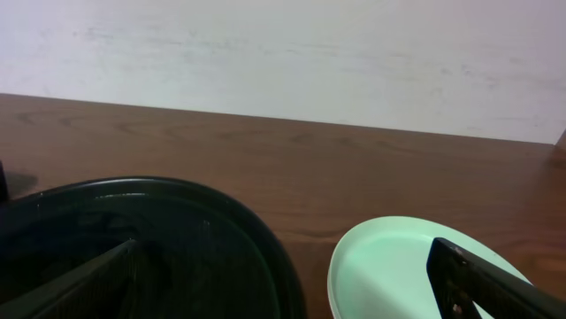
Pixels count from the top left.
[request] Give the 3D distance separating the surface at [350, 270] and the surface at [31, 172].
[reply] 448 mm
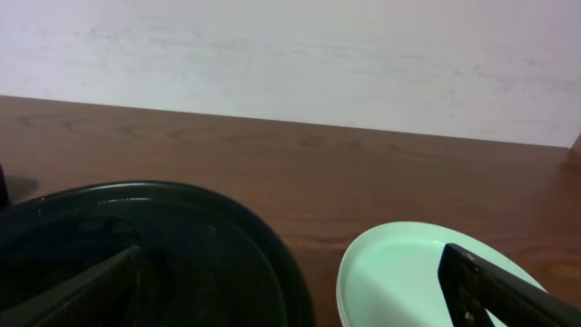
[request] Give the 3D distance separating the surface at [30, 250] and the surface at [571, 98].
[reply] 859 mm
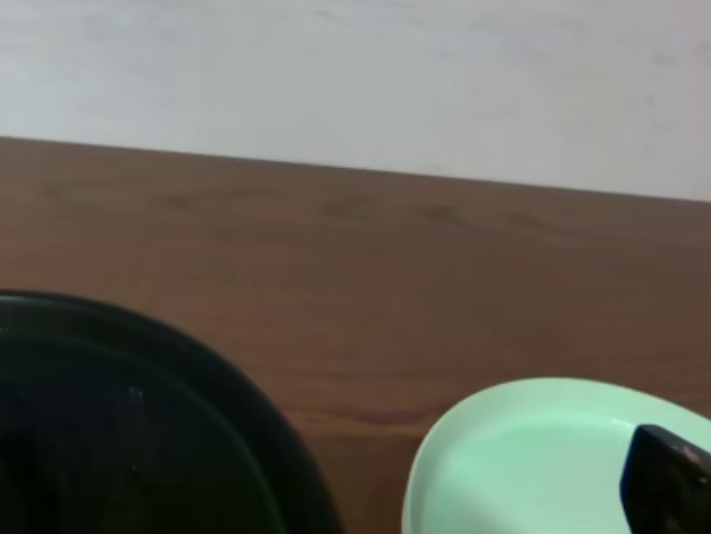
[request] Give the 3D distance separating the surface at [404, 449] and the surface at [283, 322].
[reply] 119 mm
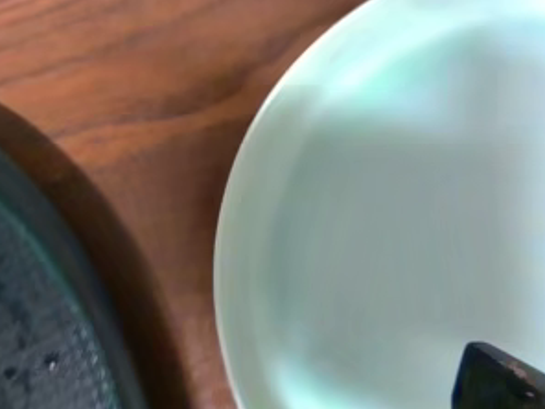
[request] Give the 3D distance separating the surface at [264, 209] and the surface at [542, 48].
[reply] 95 mm
